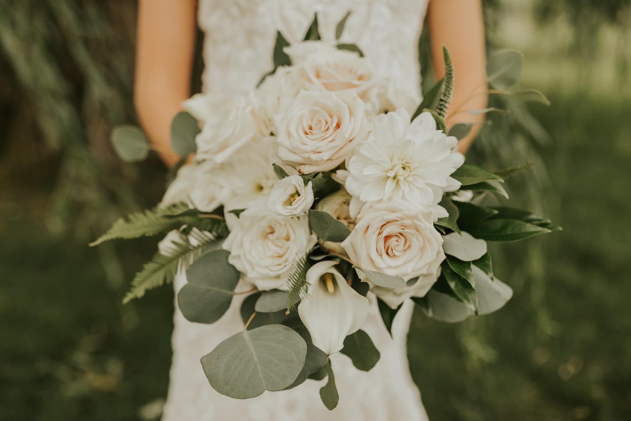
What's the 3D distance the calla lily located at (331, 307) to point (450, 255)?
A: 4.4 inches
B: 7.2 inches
A
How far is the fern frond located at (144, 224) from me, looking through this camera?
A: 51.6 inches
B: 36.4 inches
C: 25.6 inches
C
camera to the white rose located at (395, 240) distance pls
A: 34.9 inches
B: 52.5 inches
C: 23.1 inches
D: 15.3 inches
C
